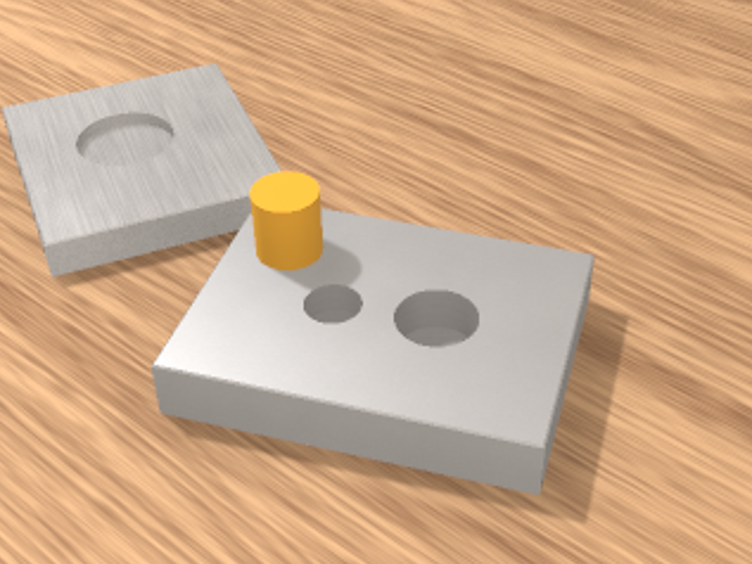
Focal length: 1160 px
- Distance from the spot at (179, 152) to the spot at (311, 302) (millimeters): 79
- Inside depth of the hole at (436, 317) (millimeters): 12
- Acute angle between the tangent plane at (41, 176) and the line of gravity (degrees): 90
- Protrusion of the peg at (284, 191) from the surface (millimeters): 18
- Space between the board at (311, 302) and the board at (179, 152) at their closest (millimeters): 8
